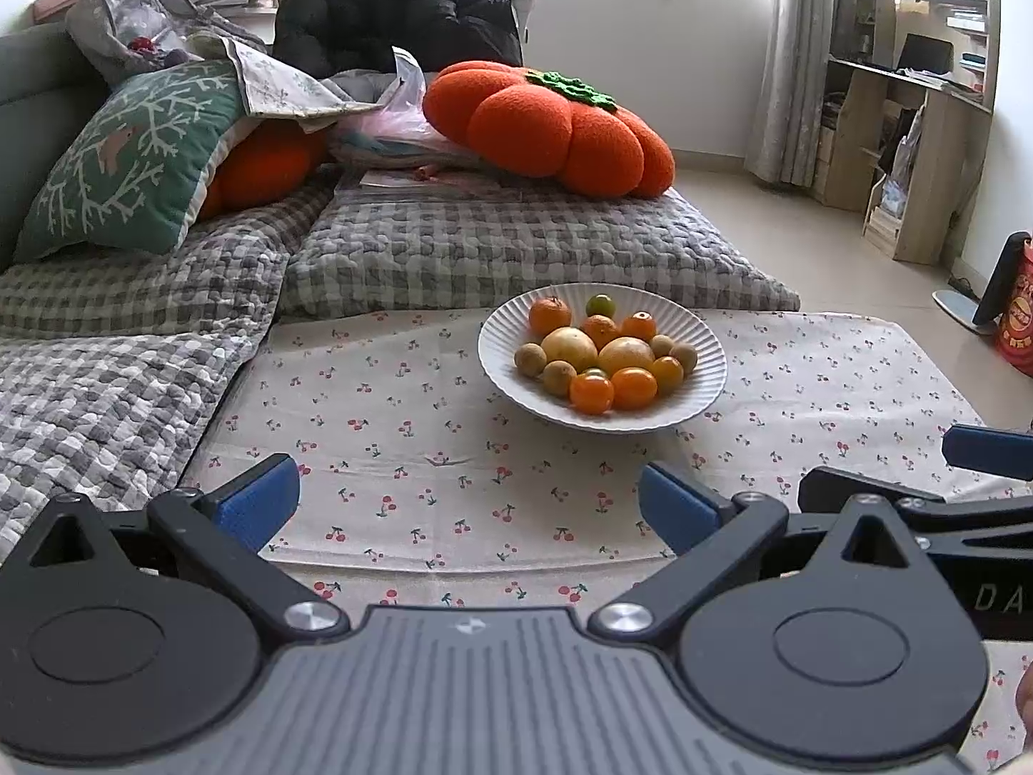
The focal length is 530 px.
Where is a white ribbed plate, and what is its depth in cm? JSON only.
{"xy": [507, 329], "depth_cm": 48.1}
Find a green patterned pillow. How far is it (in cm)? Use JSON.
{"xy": [130, 184], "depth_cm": 51.0}
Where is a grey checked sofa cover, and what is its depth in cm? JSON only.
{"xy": [376, 251], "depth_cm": 55.9}
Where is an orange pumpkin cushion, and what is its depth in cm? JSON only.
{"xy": [535, 123], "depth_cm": 59.8}
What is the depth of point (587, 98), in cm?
66.0
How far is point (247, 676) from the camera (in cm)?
4.7
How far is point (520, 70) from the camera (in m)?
0.736
